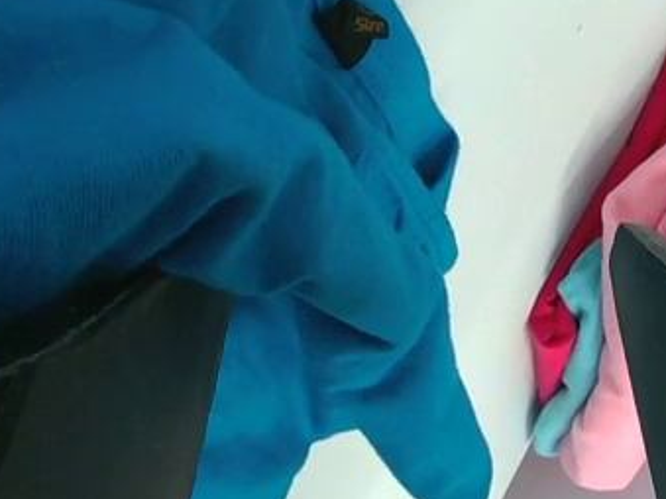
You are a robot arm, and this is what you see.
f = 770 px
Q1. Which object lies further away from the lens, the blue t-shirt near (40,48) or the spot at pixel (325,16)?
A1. As for the blue t-shirt near (40,48) and the spot at pixel (325,16), the farther away is the spot at pixel (325,16).

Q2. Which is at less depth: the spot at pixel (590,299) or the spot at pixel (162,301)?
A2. Of the spot at pixel (162,301) and the spot at pixel (590,299), the one nearer the lens is the spot at pixel (162,301).

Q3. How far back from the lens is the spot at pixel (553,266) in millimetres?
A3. The spot at pixel (553,266) sits 399 mm from the camera.

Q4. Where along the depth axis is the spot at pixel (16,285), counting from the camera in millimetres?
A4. The spot at pixel (16,285) has a depth from the camera of 96 mm.

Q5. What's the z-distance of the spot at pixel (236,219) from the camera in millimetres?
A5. The camera's distance to the spot at pixel (236,219) comes out to 115 mm.

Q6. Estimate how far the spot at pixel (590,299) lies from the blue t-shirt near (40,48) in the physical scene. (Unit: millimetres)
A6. The 3D distance between the blue t-shirt near (40,48) and the spot at pixel (590,299) comes to 328 mm.

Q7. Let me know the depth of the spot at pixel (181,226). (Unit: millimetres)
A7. The spot at pixel (181,226) is at a depth of 108 mm.

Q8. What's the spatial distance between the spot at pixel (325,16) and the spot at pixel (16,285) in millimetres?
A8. Measured point to point, the spot at pixel (325,16) and the spot at pixel (16,285) are 87 mm apart.

